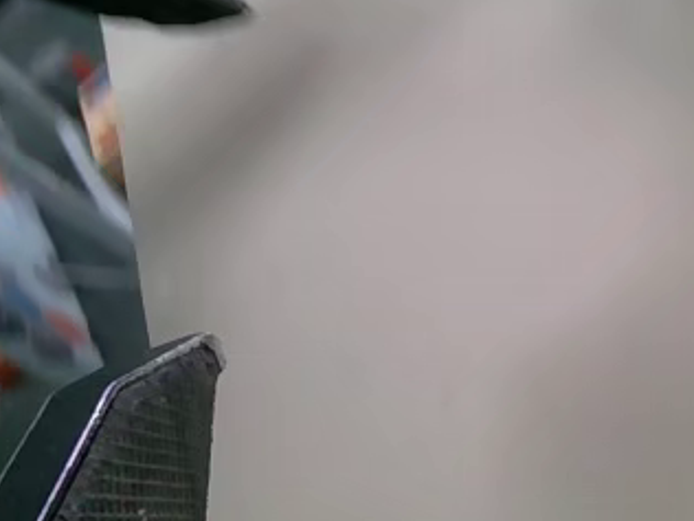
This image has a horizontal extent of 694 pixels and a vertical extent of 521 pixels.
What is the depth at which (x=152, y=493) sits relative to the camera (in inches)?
3.16

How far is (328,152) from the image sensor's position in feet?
0.875

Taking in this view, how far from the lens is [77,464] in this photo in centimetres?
6.9

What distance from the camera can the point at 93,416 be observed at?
0.243 feet

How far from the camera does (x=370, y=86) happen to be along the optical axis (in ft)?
0.900

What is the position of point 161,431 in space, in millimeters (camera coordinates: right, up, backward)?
(-18, -16, -84)

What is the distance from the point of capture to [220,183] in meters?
0.290

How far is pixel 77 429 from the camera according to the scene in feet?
0.238

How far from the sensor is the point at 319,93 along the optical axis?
0.287 meters

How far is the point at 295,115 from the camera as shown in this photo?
288 millimetres
